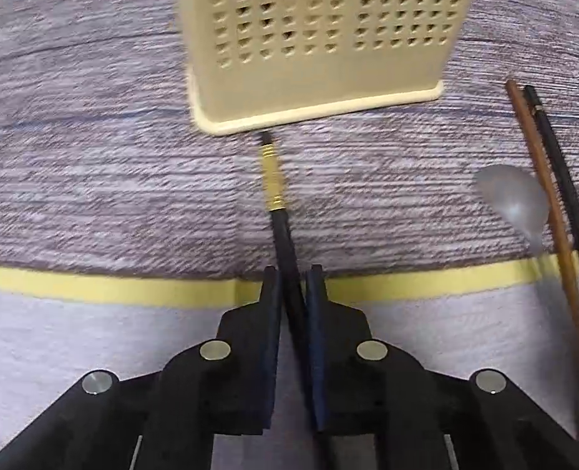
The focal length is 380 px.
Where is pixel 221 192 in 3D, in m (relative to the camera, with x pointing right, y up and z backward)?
(-0.028, 0.017, -0.153)

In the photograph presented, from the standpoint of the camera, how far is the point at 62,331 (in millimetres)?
121

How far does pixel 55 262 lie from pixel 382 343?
125 millimetres

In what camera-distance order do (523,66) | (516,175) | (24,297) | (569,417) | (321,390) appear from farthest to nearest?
(523,66) → (516,175) → (24,297) → (569,417) → (321,390)

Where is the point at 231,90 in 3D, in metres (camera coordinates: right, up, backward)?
(-0.024, 0.060, -0.150)

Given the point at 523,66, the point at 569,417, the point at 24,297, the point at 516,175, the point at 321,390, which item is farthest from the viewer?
the point at 523,66

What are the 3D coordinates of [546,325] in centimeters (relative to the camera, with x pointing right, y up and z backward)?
(10.1, -4.0, -12.5)

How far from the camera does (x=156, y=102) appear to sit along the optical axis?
177 millimetres

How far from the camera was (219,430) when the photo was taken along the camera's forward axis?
71 mm

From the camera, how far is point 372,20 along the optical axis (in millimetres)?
134

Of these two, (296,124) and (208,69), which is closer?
(208,69)

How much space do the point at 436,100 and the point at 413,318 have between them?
12.0 centimetres

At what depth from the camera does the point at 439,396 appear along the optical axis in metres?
0.07

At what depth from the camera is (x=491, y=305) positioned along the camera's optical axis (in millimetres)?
130

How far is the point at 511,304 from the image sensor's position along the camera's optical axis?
13.0cm

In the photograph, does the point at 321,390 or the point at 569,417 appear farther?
the point at 569,417

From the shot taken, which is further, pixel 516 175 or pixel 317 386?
pixel 516 175

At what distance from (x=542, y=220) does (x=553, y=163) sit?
39mm

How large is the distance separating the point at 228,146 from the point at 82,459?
5.45 inches

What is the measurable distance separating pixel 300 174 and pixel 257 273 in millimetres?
47

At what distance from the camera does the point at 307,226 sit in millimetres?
146

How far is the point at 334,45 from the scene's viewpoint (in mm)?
143
